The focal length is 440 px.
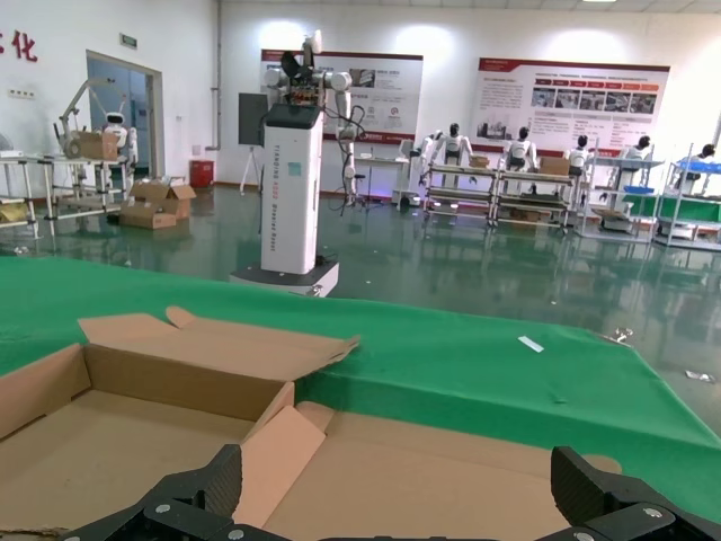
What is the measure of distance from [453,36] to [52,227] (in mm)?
5366

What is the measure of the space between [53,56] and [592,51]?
6399 mm

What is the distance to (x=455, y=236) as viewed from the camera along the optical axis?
512.1cm

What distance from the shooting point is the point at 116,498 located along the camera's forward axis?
0.344 metres

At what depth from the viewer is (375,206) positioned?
6.313 meters

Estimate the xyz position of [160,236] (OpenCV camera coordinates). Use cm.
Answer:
(-200.5, -36.8, 435.6)

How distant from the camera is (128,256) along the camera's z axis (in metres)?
3.658

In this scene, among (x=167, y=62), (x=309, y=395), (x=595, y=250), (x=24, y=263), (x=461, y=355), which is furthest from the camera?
(x=167, y=62)

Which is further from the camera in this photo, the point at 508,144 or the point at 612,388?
the point at 508,144

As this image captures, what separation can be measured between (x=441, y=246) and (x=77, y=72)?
4.525 m

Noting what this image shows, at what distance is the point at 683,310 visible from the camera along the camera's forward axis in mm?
3288

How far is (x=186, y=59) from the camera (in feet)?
20.431

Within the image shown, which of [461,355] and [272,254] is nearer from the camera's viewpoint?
[461,355]

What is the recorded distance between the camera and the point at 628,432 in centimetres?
46.0

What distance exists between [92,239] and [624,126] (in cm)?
647.4

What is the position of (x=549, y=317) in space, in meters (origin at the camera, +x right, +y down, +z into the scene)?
(1.261, 0.298, 2.979)

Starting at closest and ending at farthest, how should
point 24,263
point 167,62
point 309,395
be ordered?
point 309,395, point 24,263, point 167,62

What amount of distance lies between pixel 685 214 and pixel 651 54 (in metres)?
2.227

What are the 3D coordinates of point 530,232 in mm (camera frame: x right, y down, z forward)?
(2094, -507, 5520)

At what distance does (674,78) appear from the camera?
5595mm

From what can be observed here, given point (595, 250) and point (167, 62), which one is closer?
point (595, 250)

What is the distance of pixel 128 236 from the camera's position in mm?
4266

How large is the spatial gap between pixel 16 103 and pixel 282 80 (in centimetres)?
361.1
